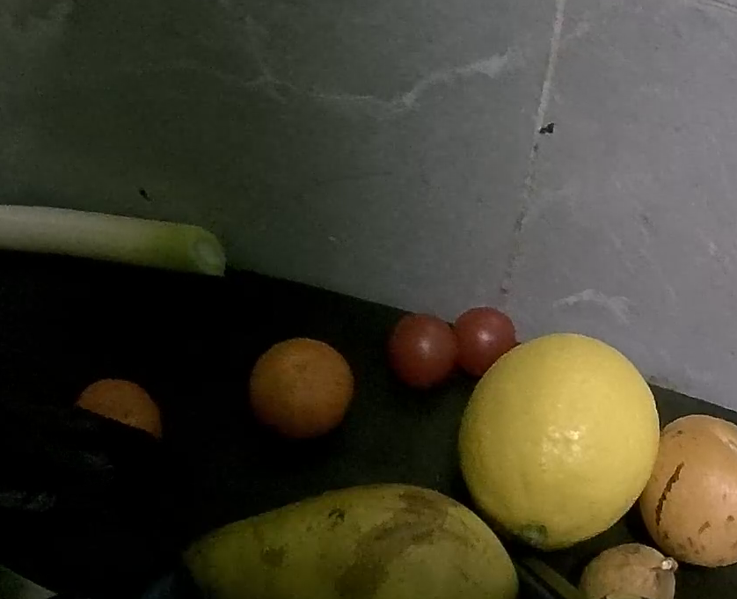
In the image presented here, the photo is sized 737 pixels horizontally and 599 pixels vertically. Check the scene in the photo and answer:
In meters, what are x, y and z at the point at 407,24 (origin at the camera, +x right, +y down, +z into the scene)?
(0.012, -0.085, 0.189)

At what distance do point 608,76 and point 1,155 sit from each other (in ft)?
0.84

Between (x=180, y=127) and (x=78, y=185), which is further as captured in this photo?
(x=78, y=185)

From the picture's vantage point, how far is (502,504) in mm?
148

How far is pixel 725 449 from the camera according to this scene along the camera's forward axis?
153mm

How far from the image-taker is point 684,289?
202mm

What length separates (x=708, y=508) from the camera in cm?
14.3

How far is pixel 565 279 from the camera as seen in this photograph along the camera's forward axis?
0.710 feet

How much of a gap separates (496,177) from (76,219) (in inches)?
6.54

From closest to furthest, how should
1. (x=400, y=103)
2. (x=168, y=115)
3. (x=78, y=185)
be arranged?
(x=400, y=103), (x=168, y=115), (x=78, y=185)

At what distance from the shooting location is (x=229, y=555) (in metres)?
0.11

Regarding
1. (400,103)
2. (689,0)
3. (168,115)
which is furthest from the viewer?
(168,115)

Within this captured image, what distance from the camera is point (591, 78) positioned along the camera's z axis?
0.18 metres

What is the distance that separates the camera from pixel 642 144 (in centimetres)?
18.4

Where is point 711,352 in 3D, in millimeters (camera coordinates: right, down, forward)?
(120, 14, 209)

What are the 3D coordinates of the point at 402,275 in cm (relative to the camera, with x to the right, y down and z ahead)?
(1.2, -0.9, 23.7)

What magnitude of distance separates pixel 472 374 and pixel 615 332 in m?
0.05

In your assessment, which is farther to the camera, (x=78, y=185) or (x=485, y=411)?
(x=78, y=185)

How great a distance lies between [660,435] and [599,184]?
0.08 metres

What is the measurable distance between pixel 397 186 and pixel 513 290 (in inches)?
2.10

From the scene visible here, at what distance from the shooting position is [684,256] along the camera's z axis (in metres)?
0.20

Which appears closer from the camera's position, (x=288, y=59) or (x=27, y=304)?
(x=288, y=59)

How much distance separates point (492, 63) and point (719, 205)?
81 mm
